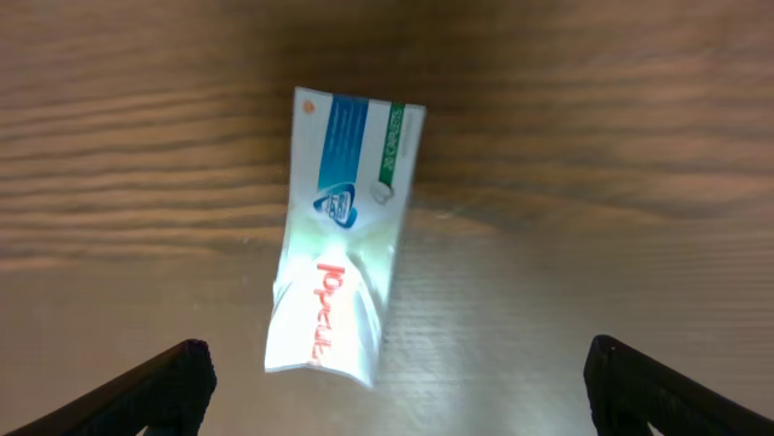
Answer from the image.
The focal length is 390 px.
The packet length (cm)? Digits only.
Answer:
11
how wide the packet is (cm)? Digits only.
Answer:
4
